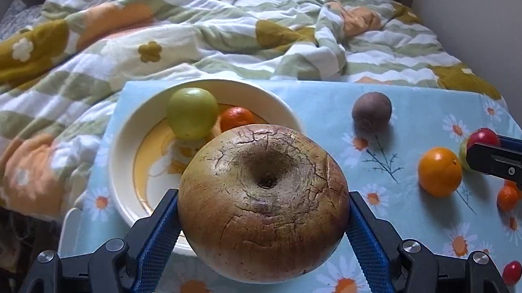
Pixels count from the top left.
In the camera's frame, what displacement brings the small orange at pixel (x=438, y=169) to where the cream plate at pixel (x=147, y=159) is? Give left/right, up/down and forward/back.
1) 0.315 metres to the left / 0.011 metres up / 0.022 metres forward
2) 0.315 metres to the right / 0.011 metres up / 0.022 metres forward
1
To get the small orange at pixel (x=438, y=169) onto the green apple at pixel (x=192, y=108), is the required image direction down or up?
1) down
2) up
2
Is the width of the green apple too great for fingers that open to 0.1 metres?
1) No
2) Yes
1
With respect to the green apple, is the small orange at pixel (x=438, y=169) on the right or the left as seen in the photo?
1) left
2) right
2
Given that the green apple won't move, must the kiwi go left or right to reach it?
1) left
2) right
1
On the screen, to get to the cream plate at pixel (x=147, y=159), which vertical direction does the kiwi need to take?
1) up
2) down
2
